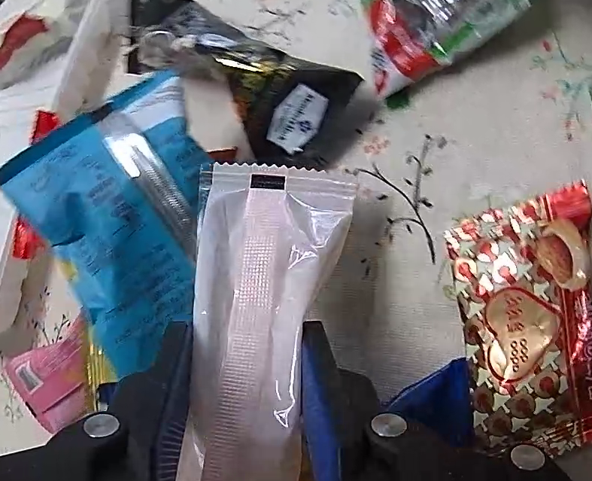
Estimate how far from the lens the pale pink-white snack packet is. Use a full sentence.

In this image, the depth of the pale pink-white snack packet is roughly 11.2 centimetres.

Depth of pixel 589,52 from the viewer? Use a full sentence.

From the viewpoint of this photo, pixel 589,52 is 12.6 centimetres away.

